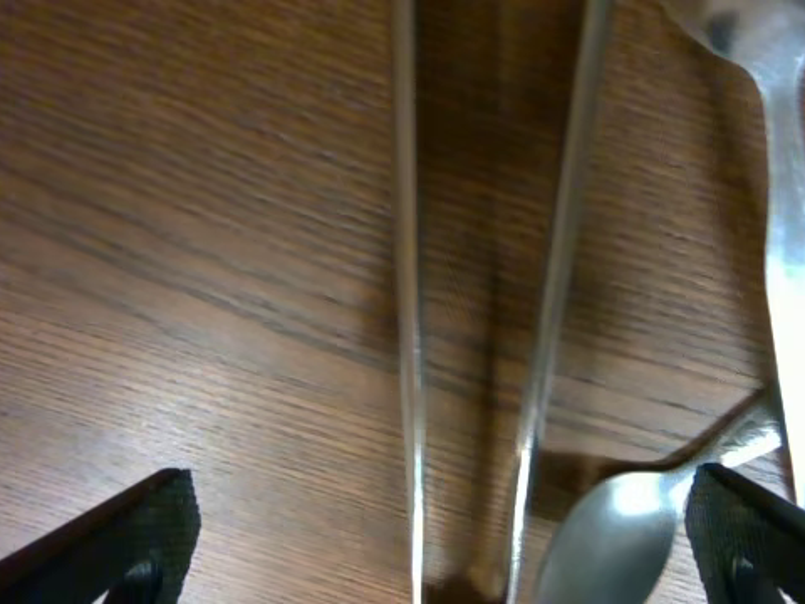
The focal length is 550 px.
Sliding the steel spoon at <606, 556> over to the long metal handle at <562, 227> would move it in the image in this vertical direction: up.
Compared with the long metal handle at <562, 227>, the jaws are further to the left in the image.
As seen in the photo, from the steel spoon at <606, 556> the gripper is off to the left.
